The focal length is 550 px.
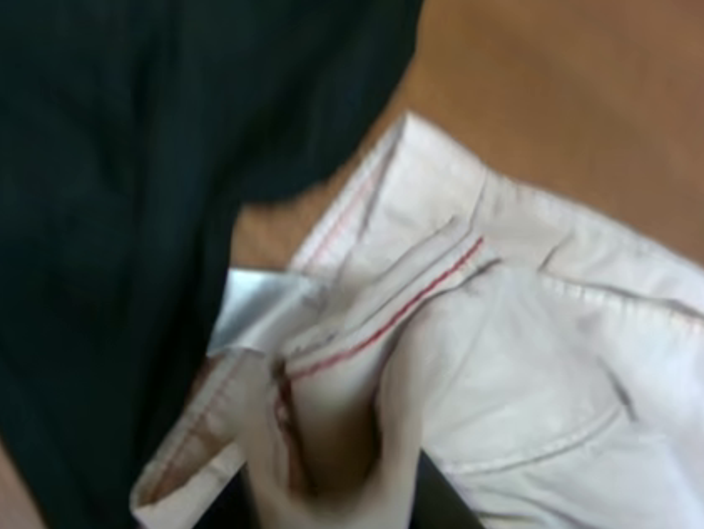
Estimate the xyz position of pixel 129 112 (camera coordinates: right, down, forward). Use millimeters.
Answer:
(-85, -58, 207)

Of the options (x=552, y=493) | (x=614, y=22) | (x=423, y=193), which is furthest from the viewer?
(x=614, y=22)

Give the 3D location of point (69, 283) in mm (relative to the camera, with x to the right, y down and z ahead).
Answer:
(-102, 7, 194)

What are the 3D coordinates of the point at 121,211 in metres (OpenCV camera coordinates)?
(-0.086, -0.019, 0.201)

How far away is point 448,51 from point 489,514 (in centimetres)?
20.8

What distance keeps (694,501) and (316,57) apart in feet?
0.785

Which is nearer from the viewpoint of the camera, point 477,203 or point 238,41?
point 238,41

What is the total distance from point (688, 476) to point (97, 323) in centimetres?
24.2

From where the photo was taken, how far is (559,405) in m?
0.218

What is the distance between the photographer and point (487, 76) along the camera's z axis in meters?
0.264

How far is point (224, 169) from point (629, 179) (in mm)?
189

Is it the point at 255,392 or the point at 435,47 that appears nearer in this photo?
the point at 255,392

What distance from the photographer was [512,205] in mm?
246

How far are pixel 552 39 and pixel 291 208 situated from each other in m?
0.162

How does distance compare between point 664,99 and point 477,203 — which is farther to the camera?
point 664,99

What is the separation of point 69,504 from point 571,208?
0.234 m

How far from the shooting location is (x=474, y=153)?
251 millimetres

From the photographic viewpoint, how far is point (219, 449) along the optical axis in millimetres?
196

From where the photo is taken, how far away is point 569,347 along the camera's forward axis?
228 millimetres

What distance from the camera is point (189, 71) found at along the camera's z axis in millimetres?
192

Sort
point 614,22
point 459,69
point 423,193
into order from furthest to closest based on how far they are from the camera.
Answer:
point 614,22 → point 459,69 → point 423,193

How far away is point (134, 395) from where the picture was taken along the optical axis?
18.6cm

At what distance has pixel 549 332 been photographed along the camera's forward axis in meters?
0.227
